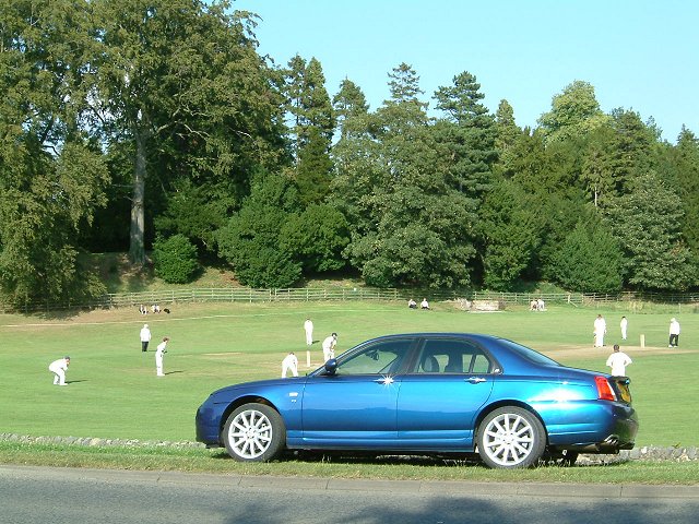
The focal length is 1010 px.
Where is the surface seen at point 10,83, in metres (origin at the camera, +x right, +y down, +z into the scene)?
(-23.07, -12.15, 68.62)

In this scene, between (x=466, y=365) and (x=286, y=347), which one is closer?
(x=466, y=365)

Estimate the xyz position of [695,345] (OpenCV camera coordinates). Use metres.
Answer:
(18.24, 4.41, 53.22)

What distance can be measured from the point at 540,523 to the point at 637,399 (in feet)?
74.1

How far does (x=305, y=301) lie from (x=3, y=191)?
996 inches

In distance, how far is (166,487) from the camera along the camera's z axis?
9.87 meters

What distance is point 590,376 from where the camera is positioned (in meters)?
10.9

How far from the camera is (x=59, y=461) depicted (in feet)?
37.4

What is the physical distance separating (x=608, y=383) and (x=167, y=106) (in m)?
68.1

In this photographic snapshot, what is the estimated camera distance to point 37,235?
66.1 m

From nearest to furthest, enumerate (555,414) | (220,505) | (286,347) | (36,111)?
(220,505) → (555,414) → (286,347) → (36,111)

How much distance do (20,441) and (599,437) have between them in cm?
909

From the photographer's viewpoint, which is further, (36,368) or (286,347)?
(286,347)

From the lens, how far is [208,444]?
12.0 m

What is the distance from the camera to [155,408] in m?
27.4

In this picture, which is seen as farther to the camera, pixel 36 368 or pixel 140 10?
pixel 140 10

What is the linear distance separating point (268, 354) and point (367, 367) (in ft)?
126

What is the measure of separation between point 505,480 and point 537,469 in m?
0.72

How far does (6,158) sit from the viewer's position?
64188 mm

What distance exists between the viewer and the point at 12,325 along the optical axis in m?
64.8

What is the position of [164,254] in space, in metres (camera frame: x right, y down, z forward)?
(-14.66, -0.56, 79.88)

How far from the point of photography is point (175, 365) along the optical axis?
43.7m

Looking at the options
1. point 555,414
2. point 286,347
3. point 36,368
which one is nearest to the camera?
point 555,414
